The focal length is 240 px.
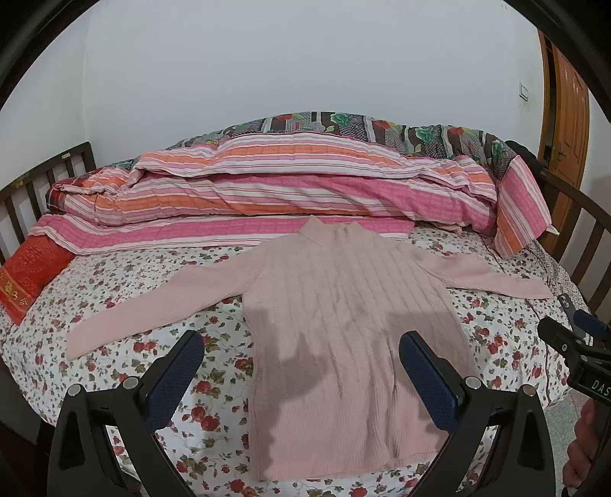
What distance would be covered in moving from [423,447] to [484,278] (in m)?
0.387

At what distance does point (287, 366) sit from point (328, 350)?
60 millimetres

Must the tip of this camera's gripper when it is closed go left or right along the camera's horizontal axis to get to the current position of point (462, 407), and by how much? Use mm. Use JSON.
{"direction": "right", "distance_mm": 53}

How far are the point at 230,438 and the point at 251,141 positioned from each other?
2.015 ft

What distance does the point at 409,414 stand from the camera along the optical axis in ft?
0.746

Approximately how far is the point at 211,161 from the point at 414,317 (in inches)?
22.05

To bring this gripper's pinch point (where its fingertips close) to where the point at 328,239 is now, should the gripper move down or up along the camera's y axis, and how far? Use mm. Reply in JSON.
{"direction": "up", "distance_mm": 94}

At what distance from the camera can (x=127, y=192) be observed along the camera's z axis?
1.737 ft

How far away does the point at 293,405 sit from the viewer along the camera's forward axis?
0.801 feet

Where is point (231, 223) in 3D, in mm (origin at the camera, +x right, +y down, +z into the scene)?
(-180, -107, 573)

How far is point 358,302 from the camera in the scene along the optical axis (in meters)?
0.376

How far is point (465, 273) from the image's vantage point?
16.13 inches

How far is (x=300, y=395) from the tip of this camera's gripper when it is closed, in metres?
0.173

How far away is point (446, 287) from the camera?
0.396 metres

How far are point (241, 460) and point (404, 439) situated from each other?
19.1 cm

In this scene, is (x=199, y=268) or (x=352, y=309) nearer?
(x=352, y=309)

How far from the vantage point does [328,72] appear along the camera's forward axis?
0.545 m

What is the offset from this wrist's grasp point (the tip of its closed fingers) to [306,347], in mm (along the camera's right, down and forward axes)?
(7, 76, 175)

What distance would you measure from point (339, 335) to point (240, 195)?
15.77 inches

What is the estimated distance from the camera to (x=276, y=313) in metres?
0.360

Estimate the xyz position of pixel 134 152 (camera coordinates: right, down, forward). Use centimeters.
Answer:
(-71.2, -48.1, 73.0)

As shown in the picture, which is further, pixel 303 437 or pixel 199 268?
pixel 199 268

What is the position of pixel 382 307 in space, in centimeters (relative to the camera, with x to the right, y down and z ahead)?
(13.0, 6.7, 35.8)

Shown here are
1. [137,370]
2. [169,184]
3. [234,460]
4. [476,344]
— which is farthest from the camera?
[169,184]

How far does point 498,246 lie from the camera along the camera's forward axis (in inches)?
20.23

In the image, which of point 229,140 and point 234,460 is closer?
point 234,460

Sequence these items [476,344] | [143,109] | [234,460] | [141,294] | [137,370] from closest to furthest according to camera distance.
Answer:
[234,460] → [137,370] → [476,344] → [141,294] → [143,109]
